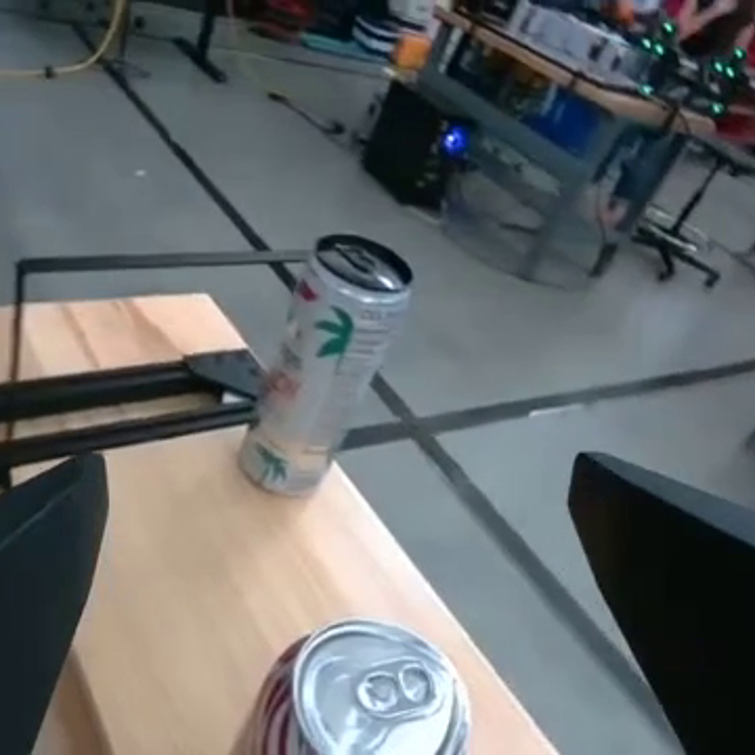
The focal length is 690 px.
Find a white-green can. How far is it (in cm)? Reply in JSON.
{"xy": [326, 365], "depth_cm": 35.8}
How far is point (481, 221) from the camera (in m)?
3.420
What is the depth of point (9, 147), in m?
2.657
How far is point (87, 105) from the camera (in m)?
3.219
